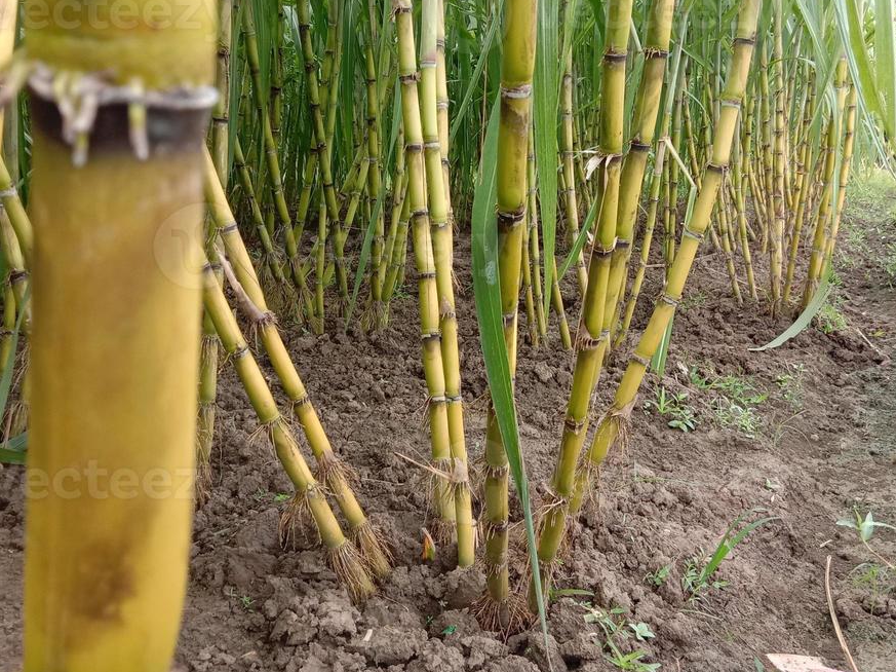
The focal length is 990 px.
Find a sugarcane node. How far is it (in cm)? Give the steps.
Pixel: (114, 115)
Edge pixels: (29, 107), (208, 120)
Size in the image = √((208 - 29)² + (120 - 107)²) = 179 px
Real size ≈ 3.3 cm
Depth = focal length × real size / size in the image = 990 × 3.3 / 179 = 18.3 cm
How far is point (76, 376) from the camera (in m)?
0.187
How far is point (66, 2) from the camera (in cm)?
17.9
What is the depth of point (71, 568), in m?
0.192
